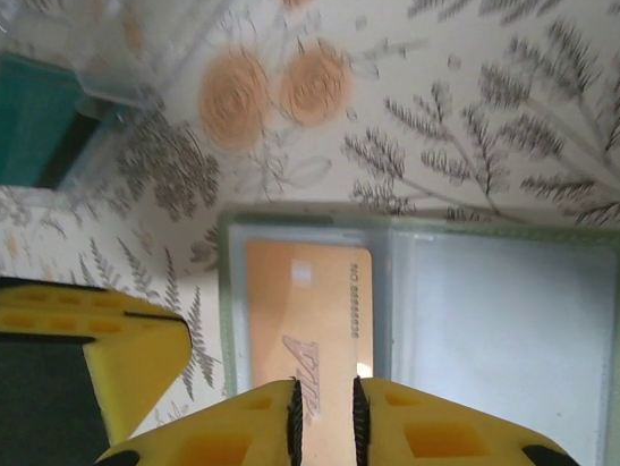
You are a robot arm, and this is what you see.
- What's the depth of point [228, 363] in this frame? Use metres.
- 0.207 m, roughly.
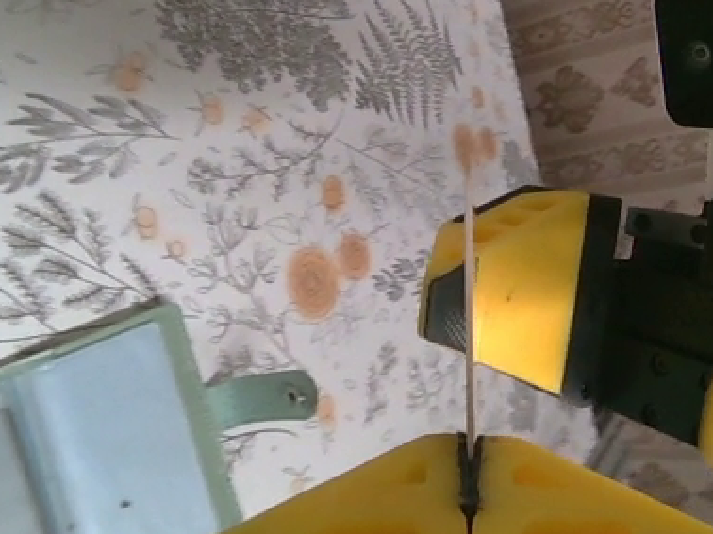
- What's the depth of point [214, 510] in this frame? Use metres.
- 0.329 m, roughly.
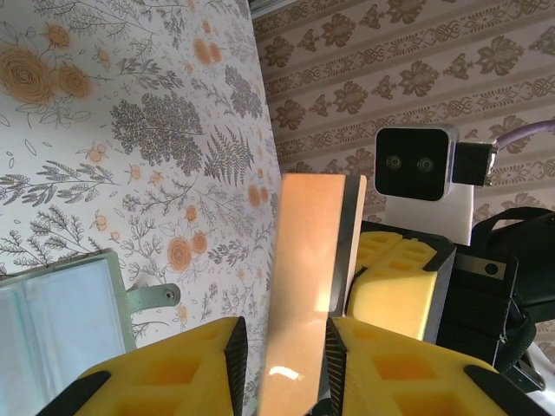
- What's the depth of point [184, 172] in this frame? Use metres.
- 0.422 m, roughly.
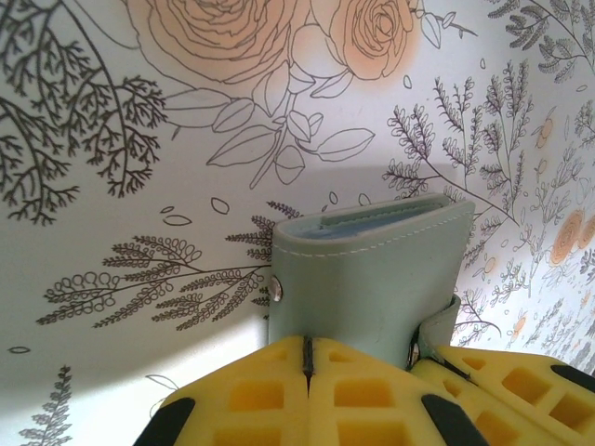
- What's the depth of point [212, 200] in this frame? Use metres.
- 0.084 m, roughly.
